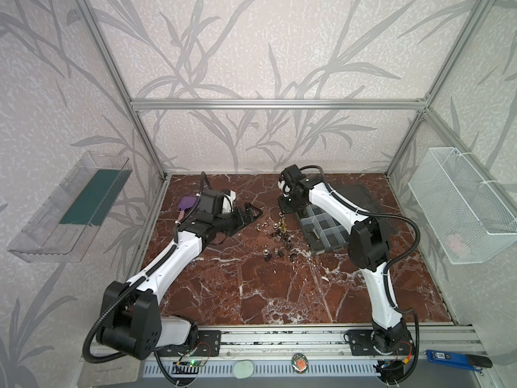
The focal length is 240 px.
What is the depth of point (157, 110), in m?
1.004
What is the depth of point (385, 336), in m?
0.656
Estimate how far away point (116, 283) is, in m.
0.434
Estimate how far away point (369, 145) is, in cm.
116.5
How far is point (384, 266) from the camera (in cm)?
60.9
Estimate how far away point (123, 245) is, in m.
0.946
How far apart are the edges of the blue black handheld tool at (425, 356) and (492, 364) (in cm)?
16.5
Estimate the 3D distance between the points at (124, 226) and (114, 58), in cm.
62.9
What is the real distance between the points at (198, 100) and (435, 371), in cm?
122.1
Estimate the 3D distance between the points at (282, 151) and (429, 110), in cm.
63.5
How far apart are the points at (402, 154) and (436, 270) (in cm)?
53.9
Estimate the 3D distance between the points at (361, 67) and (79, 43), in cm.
93.9
